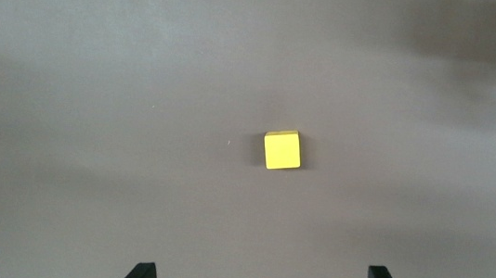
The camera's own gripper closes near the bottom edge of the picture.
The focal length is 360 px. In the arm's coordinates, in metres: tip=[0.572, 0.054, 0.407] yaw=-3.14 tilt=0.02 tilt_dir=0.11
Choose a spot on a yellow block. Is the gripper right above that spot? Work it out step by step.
Yellow block: pixel (281, 145)
Where the gripper would land: (284, 156)
Gap right in the picture ≈ -0.004 m
Gap up in the picture ≈ 0.017 m
Picture right, in the arm's axes = (cos(yaw), sin(yaw)) = (cos(-3.14), sin(-3.14)) = (-1.000, -0.002)
Picture up, in the arm's axes = (-sin(yaw), cos(yaw)) = (0.002, -1.000)
Move = gap right · picture right + gap up · picture up = -0.004 · (-1.000, -0.002) + 0.017 · (0.002, -1.000) = (0.004, -0.017) m
Target = tip + move = (0.572, 0.054) + (0.004, -0.017) = (0.576, 0.037) m
Length of the move = √(0.004² + (-0.017)²) = 0.017 m
Lined up (within 0.02 m)? 0.017 < 0.02, so yes
